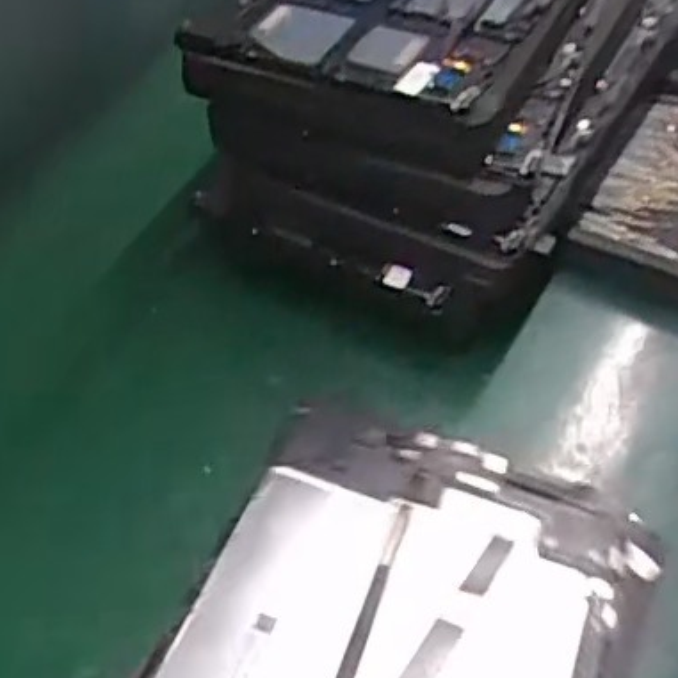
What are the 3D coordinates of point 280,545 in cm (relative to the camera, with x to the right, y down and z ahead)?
(-2.3, 8.1, 39.3)

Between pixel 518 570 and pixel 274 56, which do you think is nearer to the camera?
pixel 518 570

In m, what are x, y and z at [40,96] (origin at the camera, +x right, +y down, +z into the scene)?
(-0.298, -0.241, 0.976)

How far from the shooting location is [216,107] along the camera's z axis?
0.476m

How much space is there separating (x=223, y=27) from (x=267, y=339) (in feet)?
0.495

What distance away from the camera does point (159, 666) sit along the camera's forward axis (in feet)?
1.141

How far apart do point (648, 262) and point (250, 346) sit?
20.2 centimetres

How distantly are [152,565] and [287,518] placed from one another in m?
0.078

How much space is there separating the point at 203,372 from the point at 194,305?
0.040 metres

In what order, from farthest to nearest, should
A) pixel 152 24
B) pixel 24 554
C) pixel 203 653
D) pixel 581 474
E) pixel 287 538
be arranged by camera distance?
pixel 152 24, pixel 581 474, pixel 24 554, pixel 287 538, pixel 203 653

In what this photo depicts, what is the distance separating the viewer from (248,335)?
506mm

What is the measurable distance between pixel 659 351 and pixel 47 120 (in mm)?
730

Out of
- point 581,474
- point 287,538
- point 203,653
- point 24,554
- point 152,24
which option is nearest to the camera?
point 203,653

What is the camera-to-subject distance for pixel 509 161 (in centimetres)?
43.4

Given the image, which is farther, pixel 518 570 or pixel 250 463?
pixel 250 463

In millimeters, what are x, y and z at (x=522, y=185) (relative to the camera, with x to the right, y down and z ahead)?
(77, -65, 432)

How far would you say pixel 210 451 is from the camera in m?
0.478

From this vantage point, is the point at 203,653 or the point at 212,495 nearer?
the point at 203,653

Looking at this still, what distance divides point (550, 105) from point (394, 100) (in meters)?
0.076

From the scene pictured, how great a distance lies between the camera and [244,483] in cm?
46.0

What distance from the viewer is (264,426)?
1.564 feet

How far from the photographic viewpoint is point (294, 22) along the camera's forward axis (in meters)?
0.464

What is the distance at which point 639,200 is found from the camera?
531 mm
